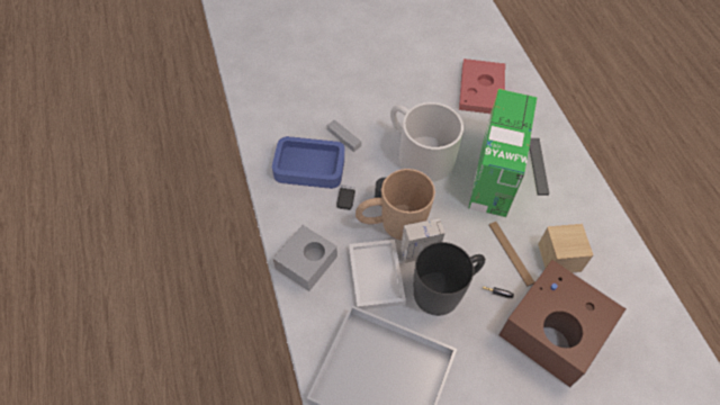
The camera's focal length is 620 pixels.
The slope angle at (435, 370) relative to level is 0°.
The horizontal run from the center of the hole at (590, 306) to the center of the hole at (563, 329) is 2in.
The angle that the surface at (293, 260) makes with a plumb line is 90°.
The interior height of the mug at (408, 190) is 3in.
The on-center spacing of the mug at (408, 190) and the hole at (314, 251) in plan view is 6in.
